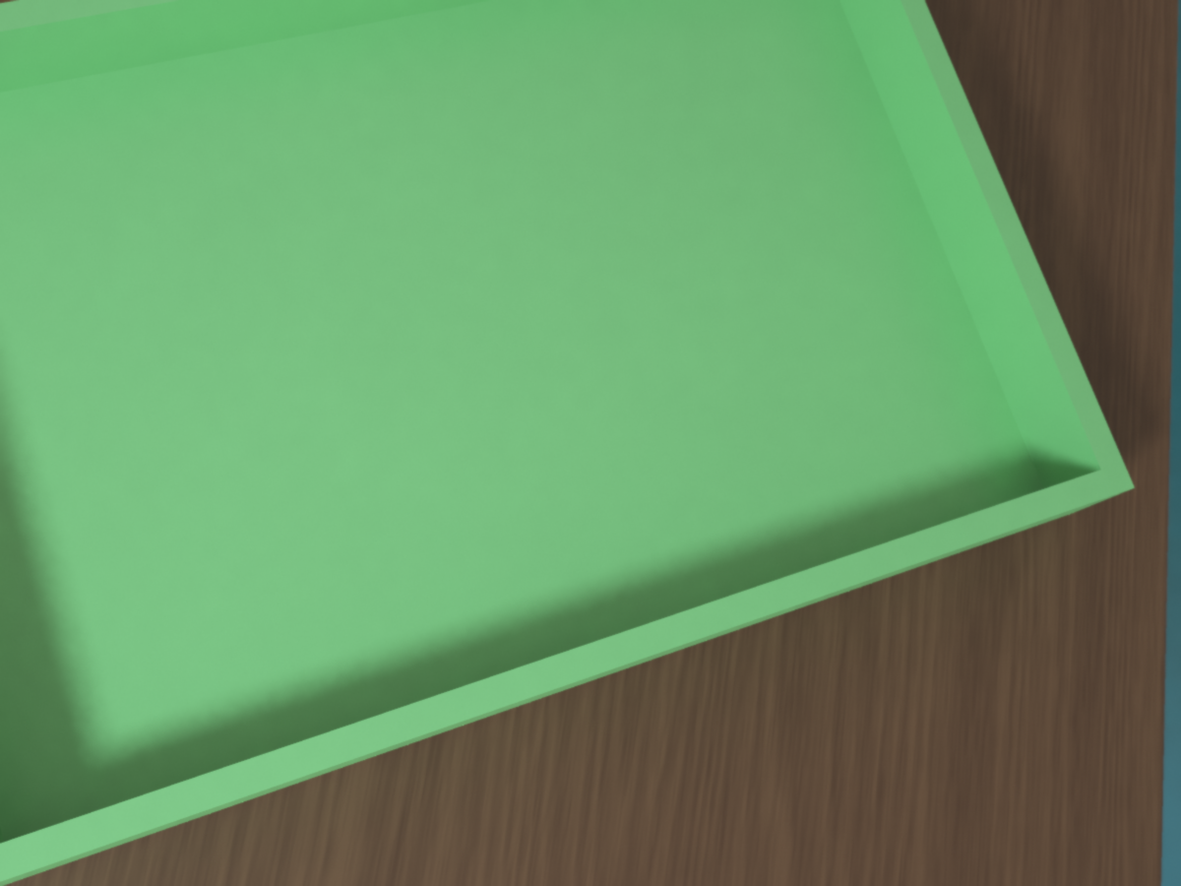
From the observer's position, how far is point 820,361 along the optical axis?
39.5 cm

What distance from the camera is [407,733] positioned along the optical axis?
316 millimetres

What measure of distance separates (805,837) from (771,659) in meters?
0.045

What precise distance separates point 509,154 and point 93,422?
13.1 centimetres

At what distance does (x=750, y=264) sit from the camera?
398mm

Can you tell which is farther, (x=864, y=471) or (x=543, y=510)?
(x=864, y=471)

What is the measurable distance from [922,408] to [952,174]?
0.216 ft

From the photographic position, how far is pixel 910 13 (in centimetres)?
40.0

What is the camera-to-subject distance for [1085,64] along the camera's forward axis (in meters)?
0.450

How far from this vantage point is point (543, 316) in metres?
0.380

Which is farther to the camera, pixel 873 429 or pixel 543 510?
pixel 873 429

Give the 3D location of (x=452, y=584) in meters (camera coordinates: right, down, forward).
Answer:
(-0.034, 0.035, 0.355)

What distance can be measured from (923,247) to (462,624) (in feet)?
0.570

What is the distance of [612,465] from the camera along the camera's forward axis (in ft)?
1.224

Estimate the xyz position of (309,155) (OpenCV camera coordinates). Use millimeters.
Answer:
(-74, -76, 377)

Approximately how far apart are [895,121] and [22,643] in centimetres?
27.6

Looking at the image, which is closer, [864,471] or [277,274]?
[277,274]

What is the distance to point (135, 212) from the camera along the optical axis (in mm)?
362

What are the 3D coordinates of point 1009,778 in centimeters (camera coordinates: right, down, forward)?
(11.1, 8.9, 38.0)

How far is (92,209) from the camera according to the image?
1.179 feet
